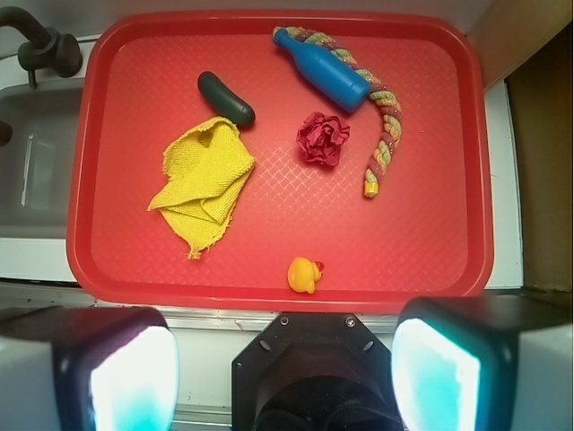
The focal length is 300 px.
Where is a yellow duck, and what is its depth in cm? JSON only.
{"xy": [305, 274], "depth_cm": 26.5}
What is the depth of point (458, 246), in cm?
28.3
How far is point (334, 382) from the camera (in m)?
0.193
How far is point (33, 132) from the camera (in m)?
0.317
